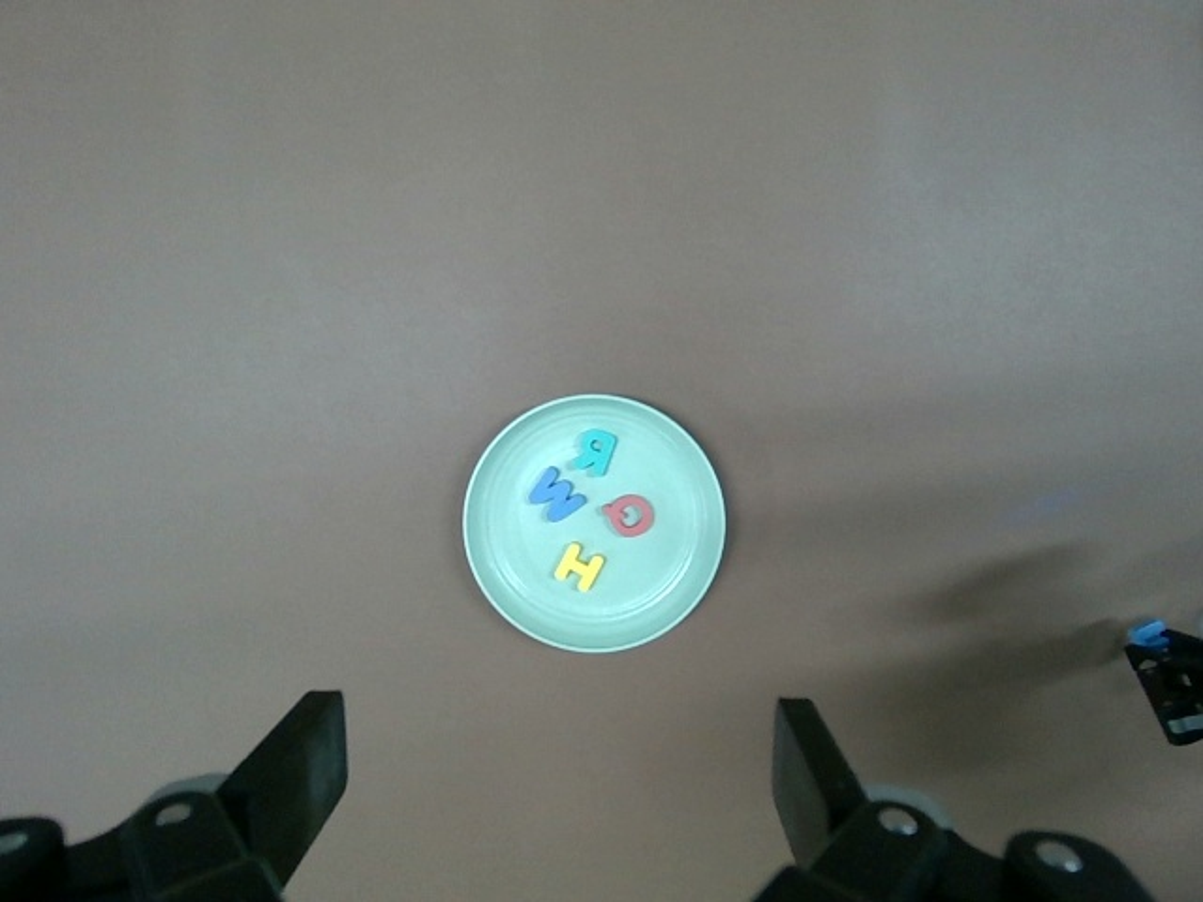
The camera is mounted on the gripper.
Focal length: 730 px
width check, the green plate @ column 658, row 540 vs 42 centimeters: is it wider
no
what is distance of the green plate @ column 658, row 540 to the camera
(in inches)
The distance from the camera to the green plate @ column 658, row 540 is 22.7 inches.
